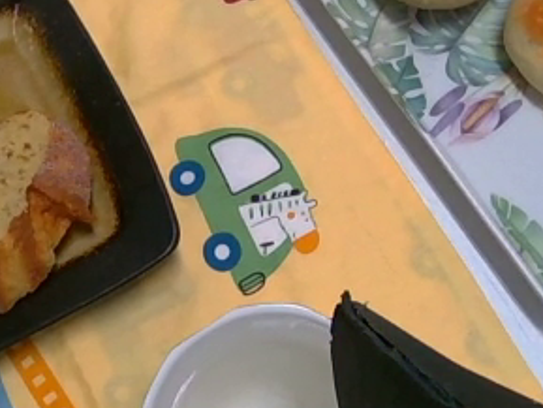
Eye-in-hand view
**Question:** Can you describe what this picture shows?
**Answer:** A yellow cloth printed with a green cartoon car driven by a zebra lies between a black dish holding bread, a white bowl and a tray with a leafy pattern.

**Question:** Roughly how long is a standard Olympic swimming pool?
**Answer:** 50 metres

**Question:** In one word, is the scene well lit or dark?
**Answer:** Lit

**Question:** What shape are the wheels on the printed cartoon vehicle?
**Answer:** Round, like circles

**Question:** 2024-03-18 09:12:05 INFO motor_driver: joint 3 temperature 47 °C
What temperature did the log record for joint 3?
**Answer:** The log recorded 47 °C for joint 3.

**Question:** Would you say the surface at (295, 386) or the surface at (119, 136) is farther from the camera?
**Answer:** Of the surface at (295, 386) and the surface at (119, 136), the one sitting further away is the surface at (119, 136).

